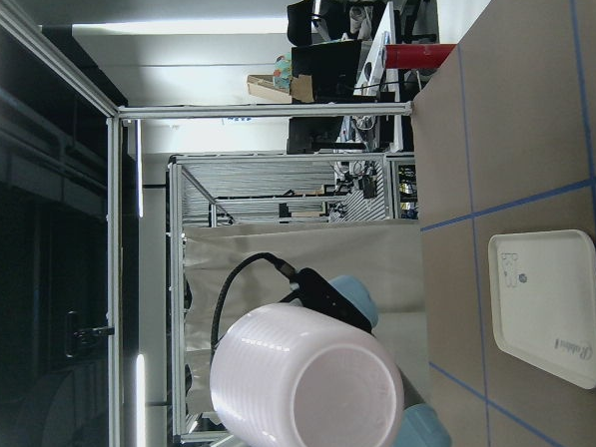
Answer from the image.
So how far away from us is the point at (569, 70) in this picture? In metres, please. Format: JSON
Answer:
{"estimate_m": 0.66}
What distance is the point at (574, 309) from the camera at? In metres, please. Format: JSON
Answer:
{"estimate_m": 0.66}
Measure the point at (574, 309) to the point at (434, 293), straight line. In metres, please. Format: JSON
Answer:
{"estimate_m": 0.64}
Estimate depth: the point at (377, 253). In metres, please. Format: JSON
Answer:
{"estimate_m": 1.97}
How much extra depth does the point at (264, 236) have over the point at (461, 3)? In metres, please. Format: JSON
Answer:
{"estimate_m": 0.71}
Could you work out the distance between the point at (569, 70) and the point at (264, 236)? In metres, please. Format: JSON
Answer:
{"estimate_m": 1.45}
What's the distance to the point at (432, 58) from the camera position? In metres, please. Format: JSON
Answer:
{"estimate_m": 1.26}
